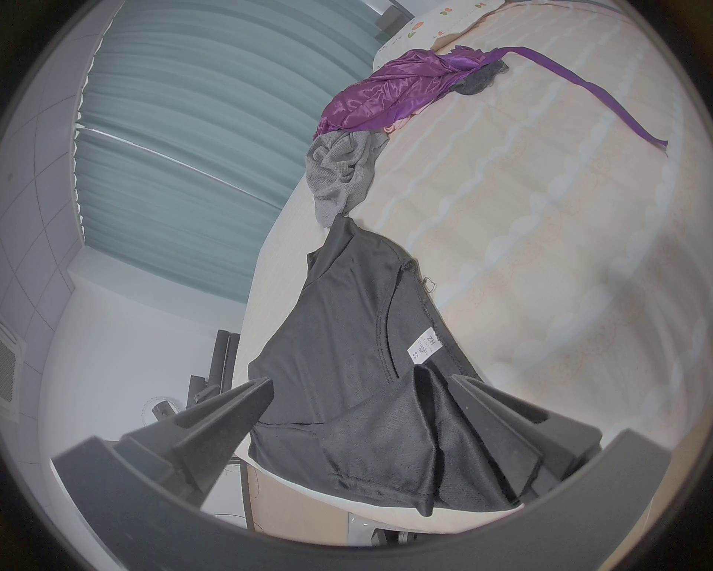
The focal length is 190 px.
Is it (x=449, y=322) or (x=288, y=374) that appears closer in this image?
(x=449, y=322)

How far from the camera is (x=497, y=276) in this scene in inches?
4.92

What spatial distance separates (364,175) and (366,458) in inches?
15.75

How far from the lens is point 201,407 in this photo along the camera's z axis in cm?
5.0

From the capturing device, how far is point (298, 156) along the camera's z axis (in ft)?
4.365

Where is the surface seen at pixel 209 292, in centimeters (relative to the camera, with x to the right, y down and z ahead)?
(-204.9, 9.0, 228.0)

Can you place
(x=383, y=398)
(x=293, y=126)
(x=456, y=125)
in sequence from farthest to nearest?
(x=293, y=126) > (x=456, y=125) > (x=383, y=398)

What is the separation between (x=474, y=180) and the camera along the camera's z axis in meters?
0.161

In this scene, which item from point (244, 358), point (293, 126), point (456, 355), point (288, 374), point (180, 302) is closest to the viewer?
point (456, 355)

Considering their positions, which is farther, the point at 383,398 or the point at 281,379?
the point at 281,379

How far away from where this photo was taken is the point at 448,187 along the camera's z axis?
18.7 centimetres

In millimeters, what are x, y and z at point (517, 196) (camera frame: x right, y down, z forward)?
(136, -76, 123)

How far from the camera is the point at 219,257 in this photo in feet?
6.332

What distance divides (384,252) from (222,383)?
2439 millimetres

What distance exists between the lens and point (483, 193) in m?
0.151

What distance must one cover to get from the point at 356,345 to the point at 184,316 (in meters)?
2.671

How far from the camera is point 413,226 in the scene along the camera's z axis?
8.30 inches

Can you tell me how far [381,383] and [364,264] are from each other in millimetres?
144

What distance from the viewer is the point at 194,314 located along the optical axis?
1.954m

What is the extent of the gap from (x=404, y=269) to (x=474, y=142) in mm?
176

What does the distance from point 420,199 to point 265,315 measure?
62.6cm

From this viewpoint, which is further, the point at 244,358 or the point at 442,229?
the point at 244,358

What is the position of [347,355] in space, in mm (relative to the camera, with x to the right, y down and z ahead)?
(-10, 84, 224)
